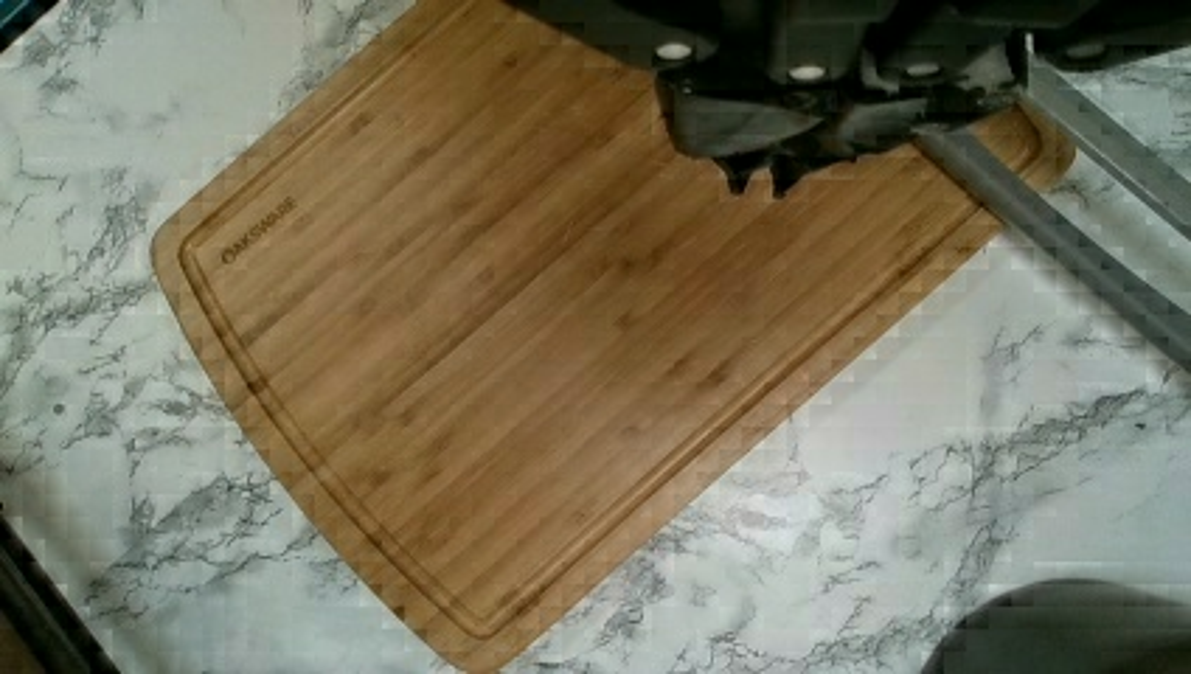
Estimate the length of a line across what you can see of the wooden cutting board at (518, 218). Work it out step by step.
Real size ≈ 30.1 cm
Endpoints: (369, 47), (732, 461)
Size in pixels = sqrt((732 - 369)^2 + (461 - 47)^2) = 551 px
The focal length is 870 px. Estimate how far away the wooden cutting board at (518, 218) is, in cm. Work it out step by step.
Depth = focal length * real size / size in pixels = 870 * 30.1 / 551 = 47.5 cm
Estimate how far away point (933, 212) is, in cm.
42.4
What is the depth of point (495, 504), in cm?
43.4
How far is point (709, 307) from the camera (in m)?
0.433
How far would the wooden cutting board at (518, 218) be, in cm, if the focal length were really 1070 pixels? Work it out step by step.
Depth = focal length * real size / size in pixels = 1070 * 30.1 / 551 = 58.5 cm
